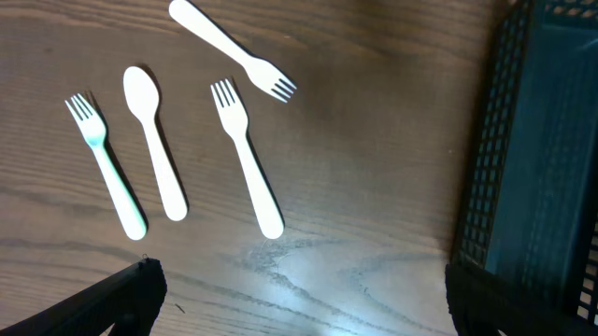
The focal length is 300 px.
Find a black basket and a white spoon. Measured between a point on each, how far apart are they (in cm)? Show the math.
Black basket: at (526, 238), depth: about 27.7 cm
White spoon: at (142, 94), depth: about 31.1 cm
Gap in the image plane: about 39.7 cm
Depth gap = 31.1 - 27.7 = 3.4 cm
Straight-line distance = sqrt(gap in the image plane^2 + depth gap^2) = sqrt(39.7^2 + 3.4^2) = 39.8 cm
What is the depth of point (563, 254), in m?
0.272
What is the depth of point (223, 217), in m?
0.307
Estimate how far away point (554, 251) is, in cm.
27.4
